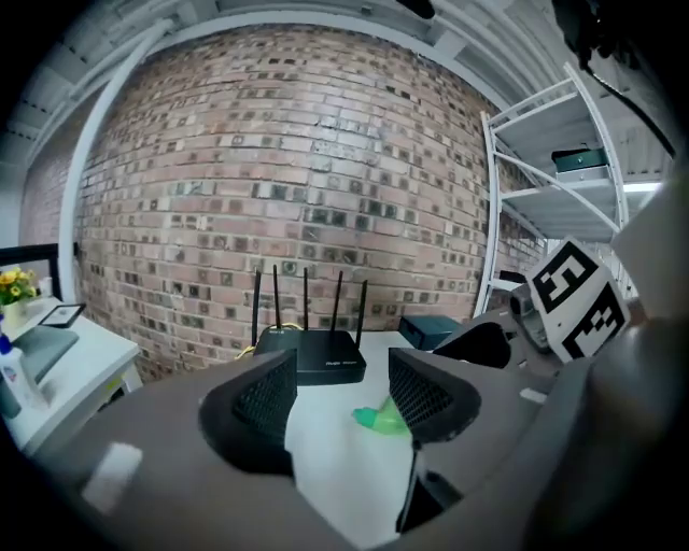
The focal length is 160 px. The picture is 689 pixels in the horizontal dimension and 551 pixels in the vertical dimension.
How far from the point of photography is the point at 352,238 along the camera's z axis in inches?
21.00

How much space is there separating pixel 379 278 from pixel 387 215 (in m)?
0.224

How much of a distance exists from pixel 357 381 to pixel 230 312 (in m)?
0.460

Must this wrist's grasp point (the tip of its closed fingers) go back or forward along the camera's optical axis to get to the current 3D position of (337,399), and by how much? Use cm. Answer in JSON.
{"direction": "forward", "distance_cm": 16.2}

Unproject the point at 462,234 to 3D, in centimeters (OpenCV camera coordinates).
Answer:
(52.6, -17.5, 63.1)

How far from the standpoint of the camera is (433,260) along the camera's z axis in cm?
61.3

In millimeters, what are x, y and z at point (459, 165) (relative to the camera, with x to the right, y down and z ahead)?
(532, -505, 588)

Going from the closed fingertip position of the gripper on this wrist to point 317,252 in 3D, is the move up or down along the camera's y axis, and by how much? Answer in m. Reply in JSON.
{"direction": "up", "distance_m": 0.119}

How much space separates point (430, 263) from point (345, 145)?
545 mm

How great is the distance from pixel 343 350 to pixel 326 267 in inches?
10.42

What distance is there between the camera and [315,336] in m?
0.424

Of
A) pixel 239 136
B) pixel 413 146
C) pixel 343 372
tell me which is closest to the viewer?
pixel 343 372

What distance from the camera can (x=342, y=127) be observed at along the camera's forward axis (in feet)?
1.542

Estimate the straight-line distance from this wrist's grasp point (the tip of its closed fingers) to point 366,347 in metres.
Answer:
0.420

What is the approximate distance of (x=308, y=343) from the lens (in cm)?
38.3

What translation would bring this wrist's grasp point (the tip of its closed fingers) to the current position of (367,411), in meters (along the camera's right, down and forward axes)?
(0.029, 0.177, 0.110)

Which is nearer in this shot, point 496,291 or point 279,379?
point 279,379

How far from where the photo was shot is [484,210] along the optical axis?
0.651 meters

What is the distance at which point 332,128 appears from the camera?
464mm

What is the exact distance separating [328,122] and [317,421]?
0.827 m

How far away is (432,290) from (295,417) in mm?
634

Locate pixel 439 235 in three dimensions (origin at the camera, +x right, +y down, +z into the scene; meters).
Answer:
(0.387, -0.155, 0.605)

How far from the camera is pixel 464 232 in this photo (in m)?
0.634

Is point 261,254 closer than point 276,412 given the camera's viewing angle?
No

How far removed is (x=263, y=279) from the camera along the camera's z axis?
0.491 metres

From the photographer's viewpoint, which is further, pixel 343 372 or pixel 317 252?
pixel 317 252

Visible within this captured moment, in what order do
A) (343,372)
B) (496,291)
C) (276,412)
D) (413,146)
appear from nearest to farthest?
(276,412) < (343,372) < (413,146) < (496,291)
